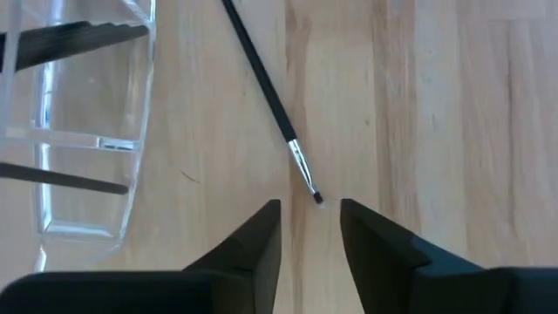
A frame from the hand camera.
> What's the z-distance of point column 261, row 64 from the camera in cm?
15.4
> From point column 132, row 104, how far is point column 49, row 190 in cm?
6.9
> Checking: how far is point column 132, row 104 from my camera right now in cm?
15.8
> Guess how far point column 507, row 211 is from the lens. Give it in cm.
15.3
